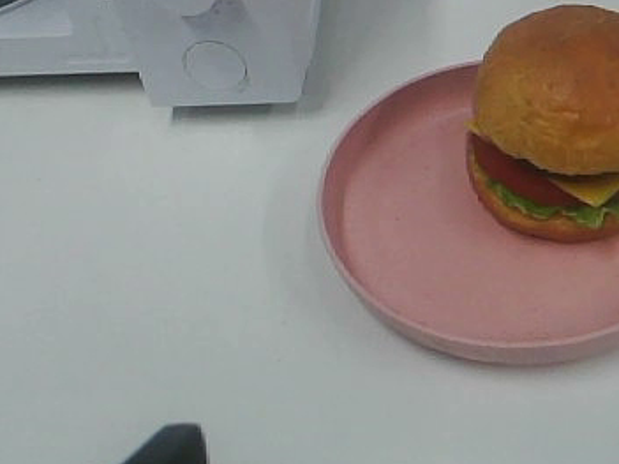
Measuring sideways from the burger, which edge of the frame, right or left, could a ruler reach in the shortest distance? right
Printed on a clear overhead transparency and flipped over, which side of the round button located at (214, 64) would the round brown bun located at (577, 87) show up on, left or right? left
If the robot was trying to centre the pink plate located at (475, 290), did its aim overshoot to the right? no
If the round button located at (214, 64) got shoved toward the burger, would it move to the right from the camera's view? yes
